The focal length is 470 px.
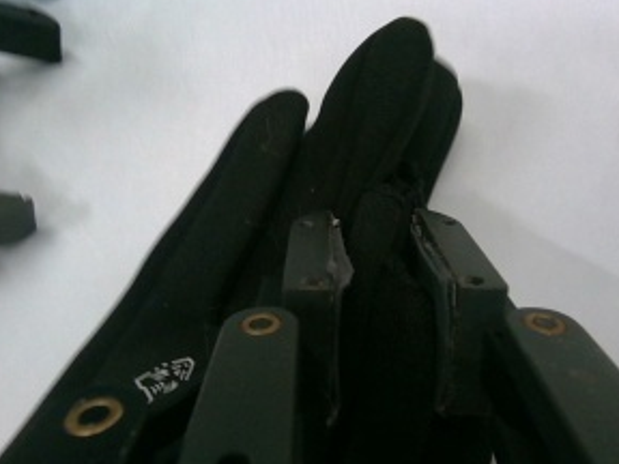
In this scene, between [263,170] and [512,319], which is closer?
[512,319]

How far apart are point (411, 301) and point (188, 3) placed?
0.19 meters

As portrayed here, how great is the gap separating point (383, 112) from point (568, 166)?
0.180ft

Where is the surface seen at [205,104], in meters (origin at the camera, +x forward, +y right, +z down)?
(0.182, -0.040, -0.050)

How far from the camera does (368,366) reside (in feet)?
0.29

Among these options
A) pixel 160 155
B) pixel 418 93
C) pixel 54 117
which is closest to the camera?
pixel 418 93

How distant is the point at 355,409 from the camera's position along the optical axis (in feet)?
0.28

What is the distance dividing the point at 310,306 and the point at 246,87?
12.6 centimetres

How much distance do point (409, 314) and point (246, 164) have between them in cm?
7.2

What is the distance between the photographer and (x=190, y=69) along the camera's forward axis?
0.19 metres

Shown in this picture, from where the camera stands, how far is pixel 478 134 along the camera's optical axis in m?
0.14

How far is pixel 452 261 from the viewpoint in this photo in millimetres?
81

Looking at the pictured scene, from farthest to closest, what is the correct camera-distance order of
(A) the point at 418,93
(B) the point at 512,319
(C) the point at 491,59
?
(C) the point at 491,59
(A) the point at 418,93
(B) the point at 512,319

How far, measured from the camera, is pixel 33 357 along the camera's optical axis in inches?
6.19

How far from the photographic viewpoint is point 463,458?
8.3cm

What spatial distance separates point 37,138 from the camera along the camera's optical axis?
202 millimetres

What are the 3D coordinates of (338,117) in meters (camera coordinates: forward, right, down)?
(0.135, 0.009, -0.033)

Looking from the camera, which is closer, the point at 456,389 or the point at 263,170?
the point at 456,389

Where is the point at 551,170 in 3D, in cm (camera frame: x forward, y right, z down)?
(12.8, 6.8, -1.7)

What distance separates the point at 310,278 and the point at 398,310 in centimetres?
2.1

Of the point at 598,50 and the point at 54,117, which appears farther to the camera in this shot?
the point at 54,117

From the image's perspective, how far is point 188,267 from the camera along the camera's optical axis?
125mm

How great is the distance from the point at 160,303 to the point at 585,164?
0.398 ft
